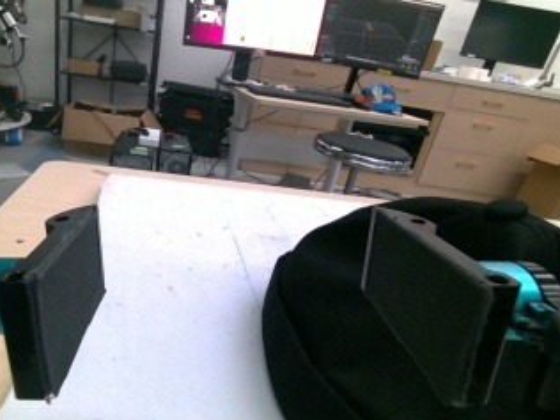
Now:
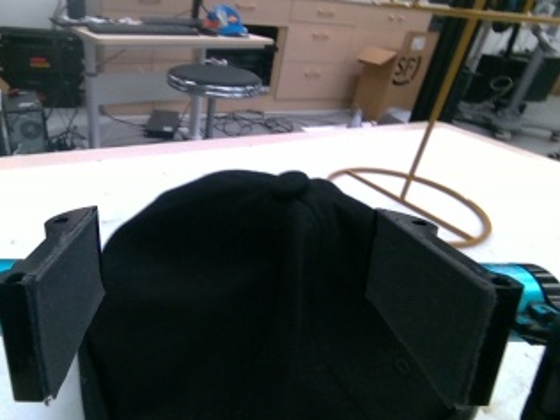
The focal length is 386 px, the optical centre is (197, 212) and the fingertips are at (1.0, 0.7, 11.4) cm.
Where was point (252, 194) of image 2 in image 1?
[462, 213]
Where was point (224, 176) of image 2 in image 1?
[429, 199]
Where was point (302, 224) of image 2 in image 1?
[523, 239]
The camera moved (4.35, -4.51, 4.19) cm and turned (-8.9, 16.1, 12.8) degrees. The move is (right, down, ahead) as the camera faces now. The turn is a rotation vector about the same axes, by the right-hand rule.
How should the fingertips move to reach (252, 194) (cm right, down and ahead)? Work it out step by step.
Match in image 1: (462, 213)
Lens distortion: small
Without the rotation = (462, 213) rotated by (8.9, -16.1, -12.8) degrees = (318, 115)
Disparity in y = 115 − 194 = -79 px
Pixels from centre = 115 − 212 = -97 px
Depth = (focal length × move down − pixels from centre × move ahead) ÷ disparity = (386 × (-4.51) − (-97) × 4.19) ÷ (-79) = (-1740.86 − (-406.43)) ÷ (-79) = -1334.43 ÷ (-79) = 16.9 cm
Right of the camera = (x − centre x) × depth ÷ focal length = (252 − 197) × 16.9 ÷ 386 = 2.4 cm
Down from the camera = (y − centre y) × depth ÷ focal length = (194 − 212) × 16.9 ÷ 386 = -0.8 cm
Offset = (right, down, depth) − fingertips = (2.4, -0.8, 16.9) − (1.0, 0.7, 11.4) = (1.4, -1.5, 5.5) cm
Would the fingertips close on that exact spot? no
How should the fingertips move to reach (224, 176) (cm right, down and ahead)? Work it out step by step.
Match in image 1: (429, 199)
Lens distortion: small
Without the rotation = (429, 199) rotated by (8.9, -16.1, -12.8) degrees = (290, 108)
Disparity in y = 108 − 176 = -68 px
Pixels from centre = 108 − 212 = -104 px
Depth = (focal length × move down − pixels from centre × move ahead) ÷ disparity = (386 × (-4.51) − (-104) × 4.19) ÷ (-68) = (-1740.86 − (-435.76)) ÷ (-68) = -1305.1 ÷ (-68) = 19.2 cm
Right of the camera = (x − centre x) × depth ÷ focal length = (224 − 197) × 19.2 ÷ 386 = 1.3 cm
Down from the camera = (y − centre y) × depth ÷ focal length = (176 − 212) × 19.2 ÷ 386 = -1.8 cm
Offset = (right, down, depth) − fingertips = (1.3, -1.8, 19.2) − (1.0, 0.7, 11.4) = (0.3, -2.5, 7.8) cm
Would the fingertips close on that exact spot? no
